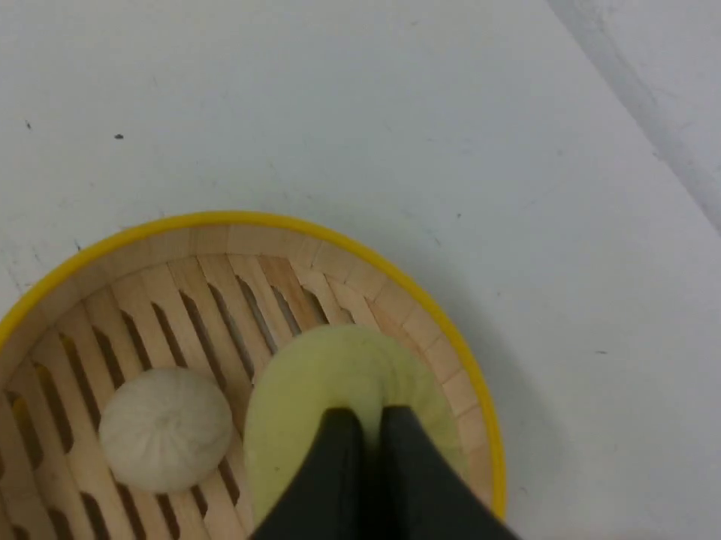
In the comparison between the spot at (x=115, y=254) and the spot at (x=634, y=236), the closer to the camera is the spot at (x=115, y=254).
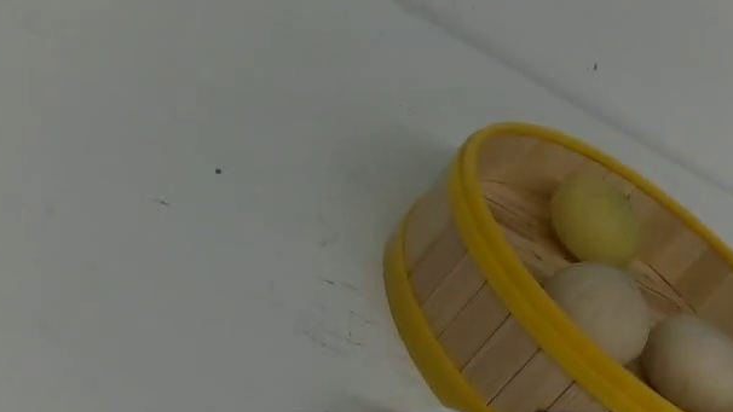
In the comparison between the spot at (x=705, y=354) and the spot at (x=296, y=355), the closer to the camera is the spot at (x=296, y=355).
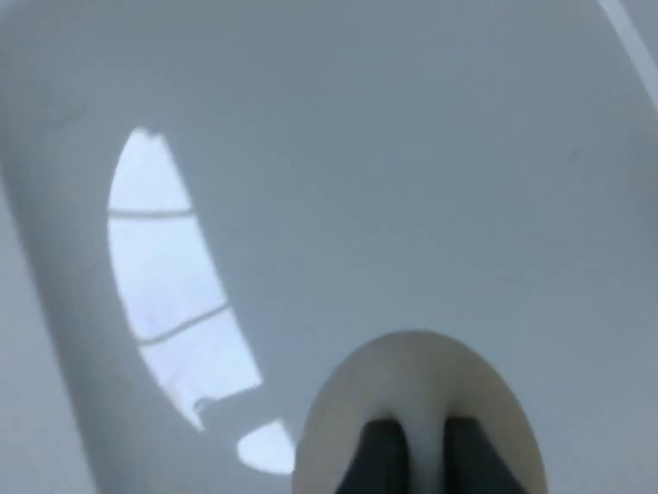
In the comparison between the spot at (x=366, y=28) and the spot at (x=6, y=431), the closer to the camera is the spot at (x=366, y=28).
